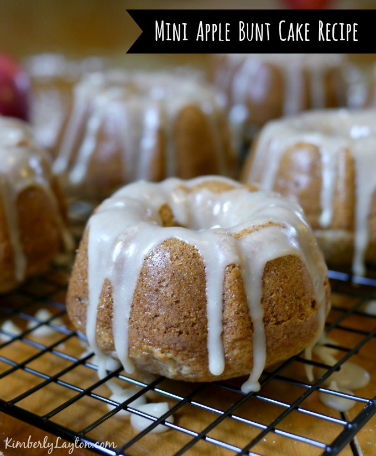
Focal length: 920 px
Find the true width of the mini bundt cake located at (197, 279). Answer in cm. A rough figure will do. 10
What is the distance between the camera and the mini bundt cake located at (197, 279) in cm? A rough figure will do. 35
